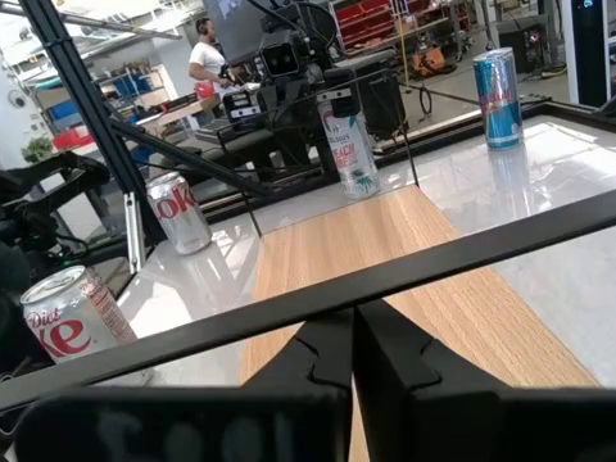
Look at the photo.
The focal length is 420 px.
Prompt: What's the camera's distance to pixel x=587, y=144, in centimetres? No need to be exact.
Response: ~55 centimetres.

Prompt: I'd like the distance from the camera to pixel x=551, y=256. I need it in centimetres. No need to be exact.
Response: ~36 centimetres.

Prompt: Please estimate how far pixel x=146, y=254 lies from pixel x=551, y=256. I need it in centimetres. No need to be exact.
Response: ~66 centimetres.

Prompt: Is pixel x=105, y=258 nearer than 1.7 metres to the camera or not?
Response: Yes.

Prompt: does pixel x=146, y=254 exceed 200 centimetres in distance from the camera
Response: No.

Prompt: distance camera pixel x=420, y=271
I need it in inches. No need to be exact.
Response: ~3 inches.

